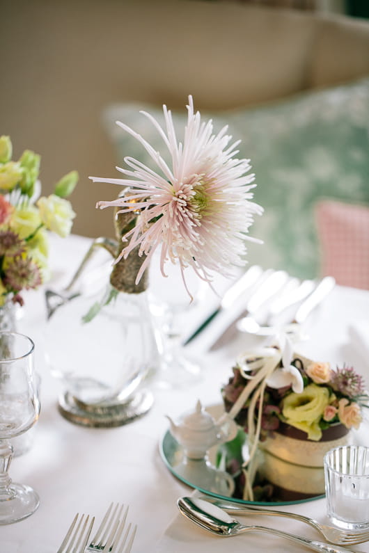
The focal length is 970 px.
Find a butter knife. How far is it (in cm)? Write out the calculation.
Location: (253, 303)
Edges: (211, 350), (283, 270)
Apparent size = sqrt((283 - 211)**2 + (350 - 270)**2) = 108 px
Real size ~ 15.6 cm
Distance = focal length * real size / apparent size = 970 * 15.6 / 108 = 140.1 cm
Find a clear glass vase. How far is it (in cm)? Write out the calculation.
Location: (106, 347)
Edges: (95, 424), (122, 218)
Apparent size = sqrt((122 - 95)**2 + (424 - 218)**2) = 208 px
Real size ~ 23.1 cm
Distance = focal length * real size / apparent size = 970 * 23.1 / 208 = 107.7 cm
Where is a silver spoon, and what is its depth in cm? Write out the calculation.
Location: (301, 312)
Edges: (241, 331), (335, 283)
Apparent size = sqrt((335 - 241)**2 + (331 - 283)**2) = 106 px
Real size ~ 15.0 cm
Distance = focal length * real size / apparent size = 970 * 15.0 / 106 = 137.3 cm
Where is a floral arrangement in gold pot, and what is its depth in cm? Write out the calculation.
Location: (288, 418)
Edges: (245, 499), (319, 361)
Apparent size = sqrt((319 - 245)**2 + (499 - 361)**2) = 157 px
Real size ~ 16.2 cm
Distance = focal length * real size / apparent size = 970 * 16.2 / 157 = 100.1 cm
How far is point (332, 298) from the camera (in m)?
1.414
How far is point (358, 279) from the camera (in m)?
1.757
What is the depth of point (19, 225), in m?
1.109
